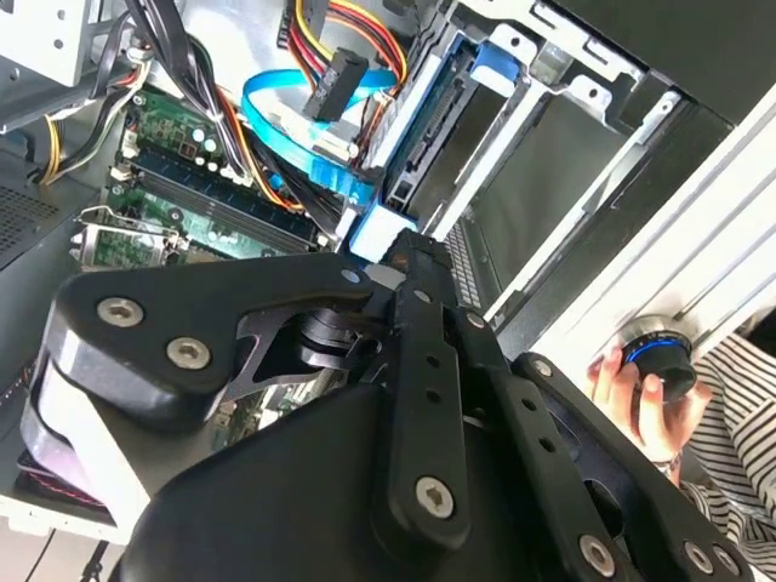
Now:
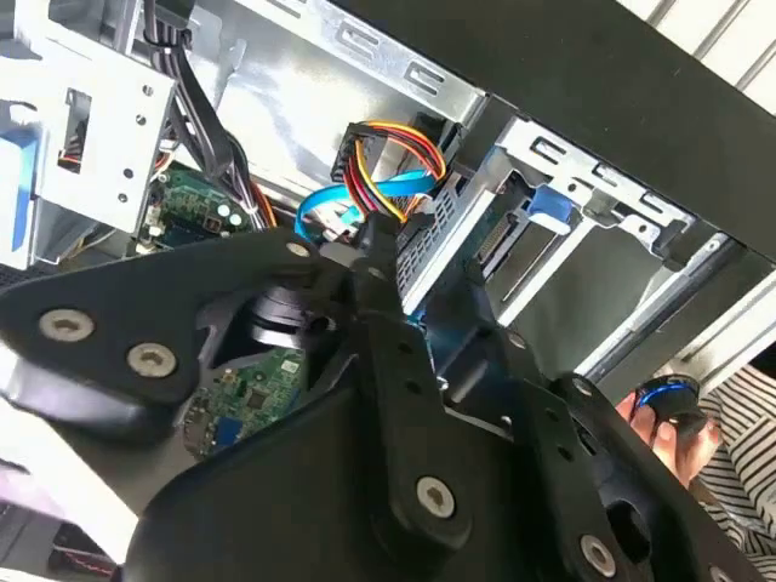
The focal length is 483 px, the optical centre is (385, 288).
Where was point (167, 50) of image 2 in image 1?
out of view
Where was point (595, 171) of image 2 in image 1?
[533, 11]
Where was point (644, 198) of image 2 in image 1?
[587, 45]
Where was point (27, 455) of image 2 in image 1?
on the gripper
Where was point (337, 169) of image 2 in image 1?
[281, 33]
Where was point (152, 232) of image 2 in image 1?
[126, 154]
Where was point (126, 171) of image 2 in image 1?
[60, 12]
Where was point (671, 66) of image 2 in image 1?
out of view
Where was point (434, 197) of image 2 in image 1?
[396, 97]
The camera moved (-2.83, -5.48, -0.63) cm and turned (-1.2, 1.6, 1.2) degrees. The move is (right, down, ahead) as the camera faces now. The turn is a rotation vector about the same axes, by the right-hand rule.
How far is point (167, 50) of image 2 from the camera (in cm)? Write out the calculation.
In image 1: out of view, so can't triangulate
Depth ≈ 16.8 cm
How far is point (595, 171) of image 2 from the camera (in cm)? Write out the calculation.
In image 1: (533, 11)
Lens distortion: small
Without the rotation = (533, 11) rotated by (1.2, -1.6, -1.2) degrees = (514, -3)
Disparity in y = -3 − 171 = -174 px
Pixels from centre = -3 − 288 = -291 px
Depth = (focal length × move down − pixels from centre × move ahead) / disparity = (483 × (-5.48) − (-291) × (-0.63)) / (-174) = (-2646.84 − 183.33) / (-174) = -2830.17 / (-174) = 16.3 cm
